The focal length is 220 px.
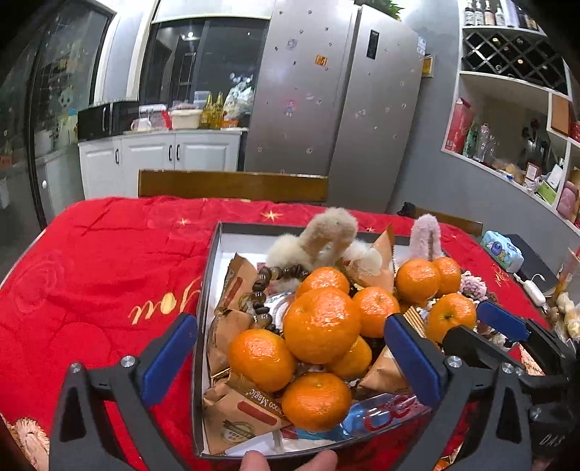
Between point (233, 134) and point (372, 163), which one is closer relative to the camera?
point (372, 163)

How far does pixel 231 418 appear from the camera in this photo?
83 millimetres

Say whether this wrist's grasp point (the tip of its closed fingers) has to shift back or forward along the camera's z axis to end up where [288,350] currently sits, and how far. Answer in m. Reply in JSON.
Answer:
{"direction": "back", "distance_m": 0.023}

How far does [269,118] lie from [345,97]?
1.301 feet

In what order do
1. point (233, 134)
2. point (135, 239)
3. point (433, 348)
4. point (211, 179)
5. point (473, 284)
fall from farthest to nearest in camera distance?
point (233, 134) > point (211, 179) > point (135, 239) > point (473, 284) > point (433, 348)

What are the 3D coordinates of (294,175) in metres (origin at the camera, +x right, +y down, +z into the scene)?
(0.008, -0.191, 0.553)

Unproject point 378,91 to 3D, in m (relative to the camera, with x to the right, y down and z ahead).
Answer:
(0.460, -0.823, 0.879)

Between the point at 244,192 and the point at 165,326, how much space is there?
1.500 ft

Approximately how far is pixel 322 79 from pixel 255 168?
570 millimetres

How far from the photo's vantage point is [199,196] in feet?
1.70

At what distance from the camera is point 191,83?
4.211ft

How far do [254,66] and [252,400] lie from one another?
1960 mm

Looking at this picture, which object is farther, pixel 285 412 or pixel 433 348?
pixel 285 412

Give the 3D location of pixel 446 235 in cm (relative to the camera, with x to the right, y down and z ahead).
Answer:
(36.8, -3.3, 43.1)

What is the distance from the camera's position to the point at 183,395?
0.361 feet

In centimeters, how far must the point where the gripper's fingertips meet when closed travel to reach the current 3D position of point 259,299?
2.3

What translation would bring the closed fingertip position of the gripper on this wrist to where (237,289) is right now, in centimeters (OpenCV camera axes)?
(-4.0, -0.5, 3.0)

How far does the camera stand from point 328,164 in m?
1.09

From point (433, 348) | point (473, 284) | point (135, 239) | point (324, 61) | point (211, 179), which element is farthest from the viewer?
point (324, 61)

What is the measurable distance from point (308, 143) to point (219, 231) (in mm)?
948

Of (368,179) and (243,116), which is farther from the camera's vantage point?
(243,116)

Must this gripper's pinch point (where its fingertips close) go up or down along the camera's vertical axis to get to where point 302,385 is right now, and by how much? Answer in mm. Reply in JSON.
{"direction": "down", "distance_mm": 39}

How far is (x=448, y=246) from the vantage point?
38.4cm

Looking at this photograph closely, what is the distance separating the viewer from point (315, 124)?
0.96m

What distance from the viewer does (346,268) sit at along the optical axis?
0.17m

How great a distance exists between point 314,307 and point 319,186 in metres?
0.49

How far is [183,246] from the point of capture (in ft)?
0.79
